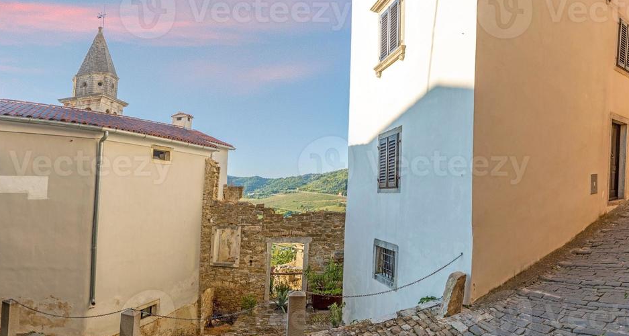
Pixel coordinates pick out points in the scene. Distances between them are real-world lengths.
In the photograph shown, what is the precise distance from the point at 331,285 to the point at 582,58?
10459 millimetres

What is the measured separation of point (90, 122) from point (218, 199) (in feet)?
18.2

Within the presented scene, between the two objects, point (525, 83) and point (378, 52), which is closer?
point (525, 83)

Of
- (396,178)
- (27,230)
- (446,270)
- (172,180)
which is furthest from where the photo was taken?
(172,180)

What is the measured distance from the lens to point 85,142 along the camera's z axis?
39.9ft

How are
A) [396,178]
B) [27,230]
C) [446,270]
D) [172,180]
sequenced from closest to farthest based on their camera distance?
[446,270], [396,178], [27,230], [172,180]

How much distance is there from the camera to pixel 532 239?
808 centimetres

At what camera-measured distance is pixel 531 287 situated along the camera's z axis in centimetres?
724

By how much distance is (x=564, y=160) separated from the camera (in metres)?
8.74

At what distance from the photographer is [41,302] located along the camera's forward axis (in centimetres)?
1171

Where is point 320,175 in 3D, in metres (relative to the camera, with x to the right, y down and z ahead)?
(0.65, 0.81, 49.72)

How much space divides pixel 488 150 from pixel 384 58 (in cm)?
418

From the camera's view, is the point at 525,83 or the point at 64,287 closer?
the point at 525,83

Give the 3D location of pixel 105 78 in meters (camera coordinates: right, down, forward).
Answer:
(-15.37, -6.48, 34.64)

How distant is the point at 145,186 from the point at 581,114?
37.2 ft

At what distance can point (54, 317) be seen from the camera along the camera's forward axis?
11.7 m

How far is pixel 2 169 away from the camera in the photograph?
38.4ft

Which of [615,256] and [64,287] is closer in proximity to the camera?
[615,256]

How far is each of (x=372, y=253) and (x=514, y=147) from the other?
4.34 metres

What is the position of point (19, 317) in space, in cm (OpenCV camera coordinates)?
(-667, 339, 1049)

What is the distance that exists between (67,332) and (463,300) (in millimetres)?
10014

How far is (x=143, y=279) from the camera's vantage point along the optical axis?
13760 mm

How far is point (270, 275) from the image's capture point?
55.2ft
